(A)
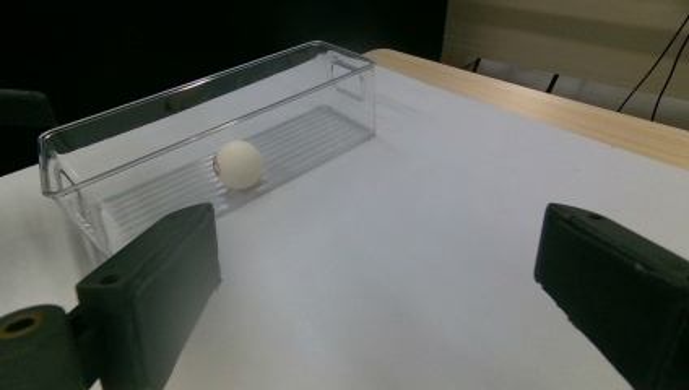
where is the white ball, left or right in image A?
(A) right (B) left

(B)

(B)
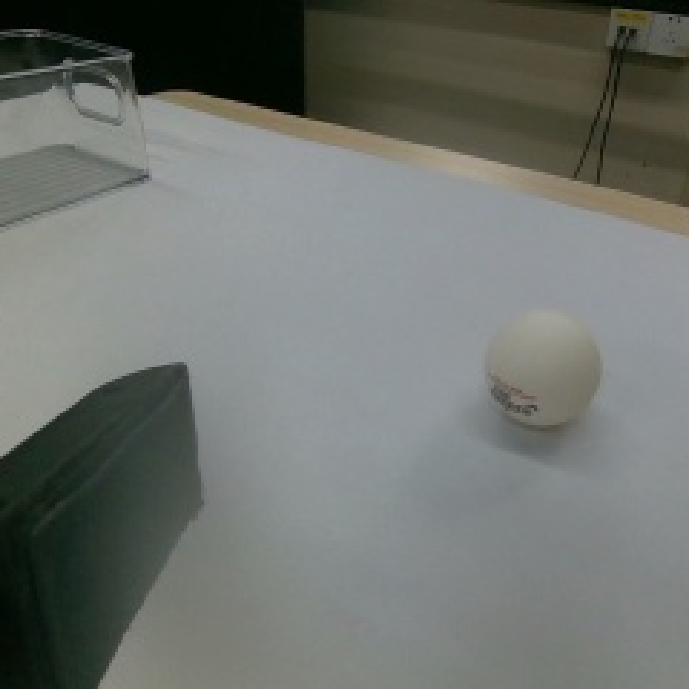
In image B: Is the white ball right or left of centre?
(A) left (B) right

(B)

